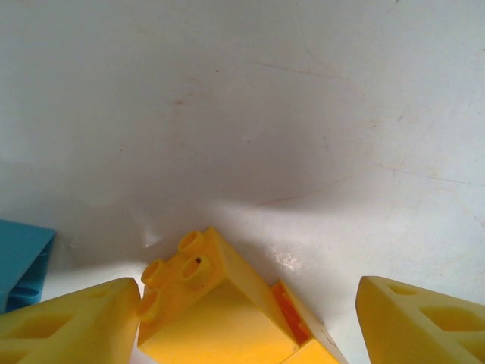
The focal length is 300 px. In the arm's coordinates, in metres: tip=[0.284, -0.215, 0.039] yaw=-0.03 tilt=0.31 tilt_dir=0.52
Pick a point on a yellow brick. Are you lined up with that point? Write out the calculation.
Yellow brick: pixel (205, 304)
Going straight down, the gripper lands at: (247, 292)
Error right in the image: about -0.014 m
Error up in the image: about 0.007 m (measured in the arm's xy plane; from this camera angle, the point appears below the landing spot)
Image right, in the arm's axes = (cos(yaw), sin(yaw)) = (cos(-0.03), sin(-0.03)) = (1.000, -0.030)
Image up, in the arm's axes = (-sin(yaw), cos(yaw)) = (0.030, 1.000)
Move = error right * image right + error up * image up = -0.014 * (1.000, -0.030) + 0.007 * (0.030, 1.000) = (-0.014, 0.007) m
Target = tip + move = (0.284, -0.215) + (-0.014, 0.007) = (0.270, -0.208) m
Distance to move = sqrt((-0.014)^2 + 0.007^2) = 0.016 m
Lined up (within 0.02 m)? 0.016 < 0.02, so yes
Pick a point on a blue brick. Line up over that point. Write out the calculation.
Blue brick: pixel (23, 262)
Going straight down, the gripper lands at: (247, 292)
Error right in the image: about -0.063 m
Error up in the image: about 0.016 m
Image right, in the arm's axes = (cos(yaw), sin(yaw)) = (cos(-0.03), sin(-0.03)) = (1.000, -0.030)
Image up, in the arm's axes = (-sin(yaw), cos(yaw)) = (0.030, 1.000)
Move = error right * image right + error up * image up = -0.063 * (1.000, -0.030) + 0.016 * (0.030, 1.000) = (-0.063, 0.018) m
Target = tip + move = (0.284, -0.215) + (-0.063, 0.018) = (0.221, -0.197) m
Distance to move = sqrt((-0.063)^2 + 0.018^2) = 0.066 m
Already lined up (within 0.02 m)? 0.066 >= 0.02, so no
